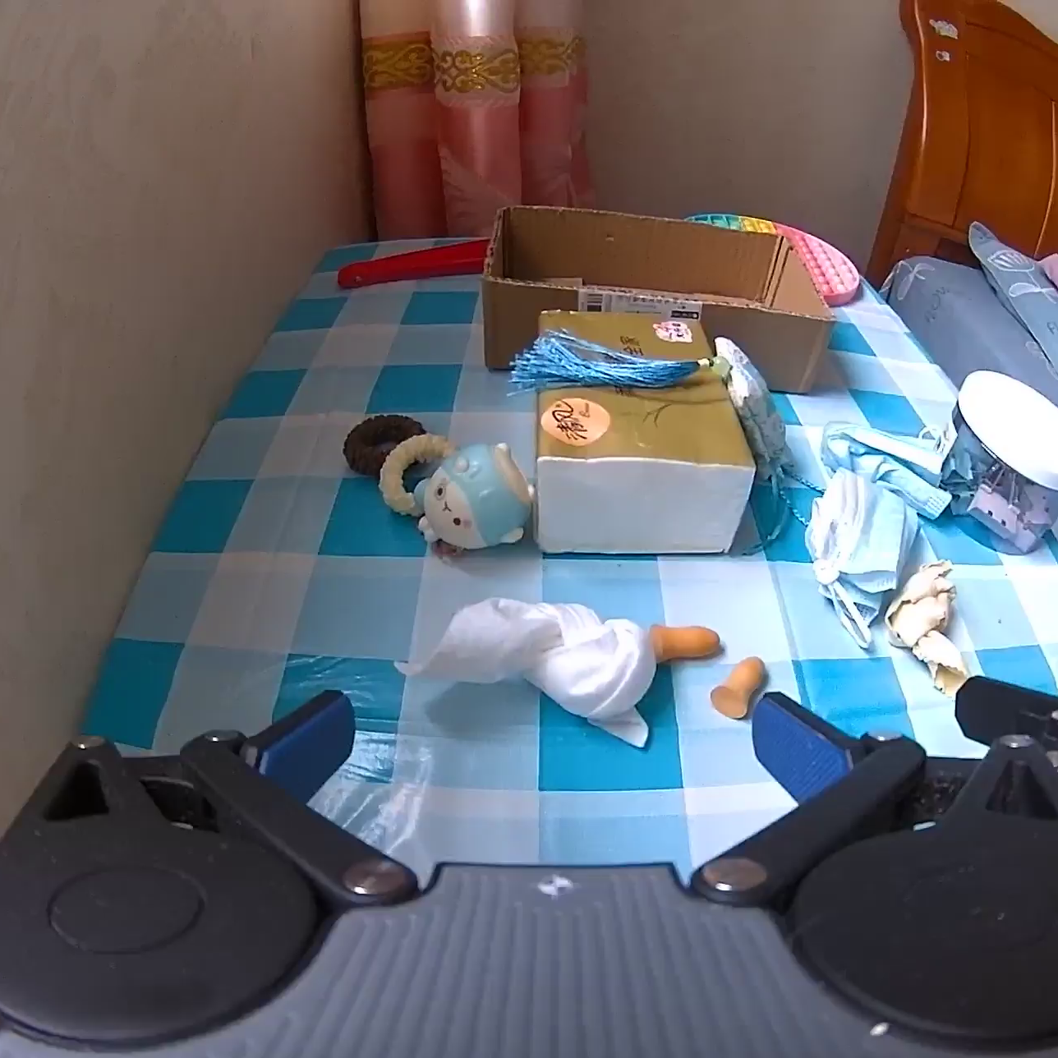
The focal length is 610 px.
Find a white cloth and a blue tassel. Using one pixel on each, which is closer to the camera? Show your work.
White cloth: pixel (591, 665), depth ~ 21.9 cm
Blue tassel: pixel (554, 361), depth ~ 28.2 cm
Depths: 21.9 < 28.2
Closer to the camera: white cloth
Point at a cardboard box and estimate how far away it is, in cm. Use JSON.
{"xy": [746, 283], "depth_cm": 45.4}
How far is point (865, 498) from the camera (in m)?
0.282
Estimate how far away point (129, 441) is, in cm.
26.5
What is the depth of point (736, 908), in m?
0.054
